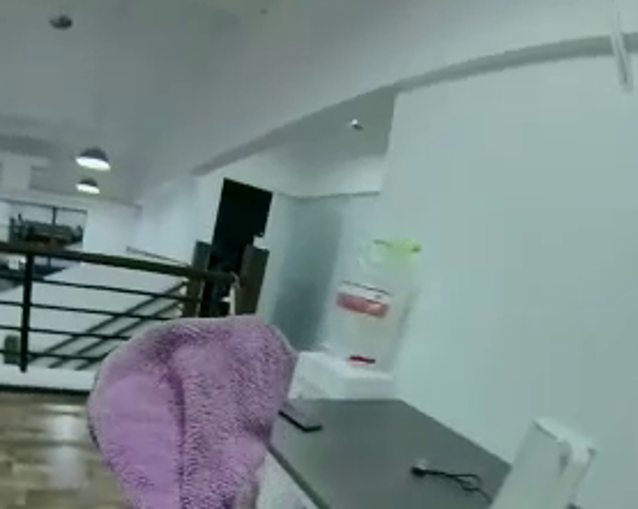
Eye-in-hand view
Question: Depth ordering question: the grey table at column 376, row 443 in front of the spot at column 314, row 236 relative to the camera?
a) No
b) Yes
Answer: b

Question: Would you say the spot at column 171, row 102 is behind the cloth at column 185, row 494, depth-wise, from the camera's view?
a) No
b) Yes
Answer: b

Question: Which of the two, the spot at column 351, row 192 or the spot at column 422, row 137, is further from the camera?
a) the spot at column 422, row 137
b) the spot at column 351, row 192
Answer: b

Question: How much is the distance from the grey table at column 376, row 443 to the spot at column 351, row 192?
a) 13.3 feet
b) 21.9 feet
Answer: a

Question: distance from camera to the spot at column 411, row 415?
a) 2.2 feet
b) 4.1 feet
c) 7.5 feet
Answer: b

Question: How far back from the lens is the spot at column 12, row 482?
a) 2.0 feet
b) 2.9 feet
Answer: b

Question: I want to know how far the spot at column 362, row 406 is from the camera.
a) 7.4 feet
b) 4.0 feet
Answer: b

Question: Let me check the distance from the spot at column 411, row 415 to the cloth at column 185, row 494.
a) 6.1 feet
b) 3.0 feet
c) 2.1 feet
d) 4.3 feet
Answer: d

